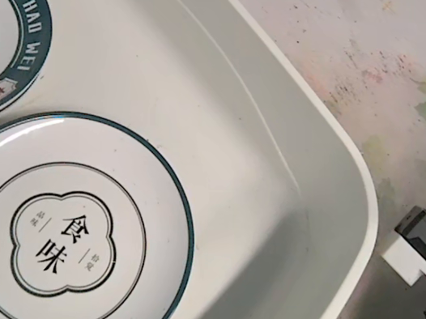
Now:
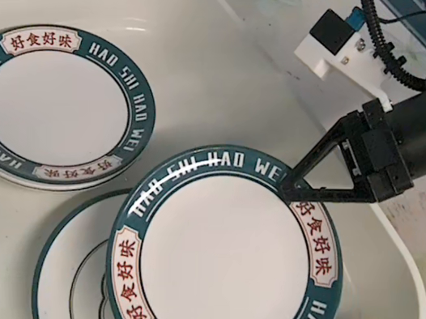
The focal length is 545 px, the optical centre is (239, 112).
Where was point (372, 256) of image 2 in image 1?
[315, 152]
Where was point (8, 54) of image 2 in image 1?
out of view
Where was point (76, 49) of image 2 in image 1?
out of view
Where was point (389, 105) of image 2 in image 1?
moved
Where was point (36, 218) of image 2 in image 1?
out of view
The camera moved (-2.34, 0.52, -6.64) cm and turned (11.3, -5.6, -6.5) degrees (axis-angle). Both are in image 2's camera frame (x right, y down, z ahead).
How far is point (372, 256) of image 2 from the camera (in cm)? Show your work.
Match in image 1: (315, 152)
Lens distortion: small, but non-square pixels can throw off triangulation
Estimated depth ~ 49.6 cm
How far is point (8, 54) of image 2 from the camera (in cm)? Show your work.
Match in image 1: out of view, so can't triangulate
Estimated depth ~ 52.6 cm
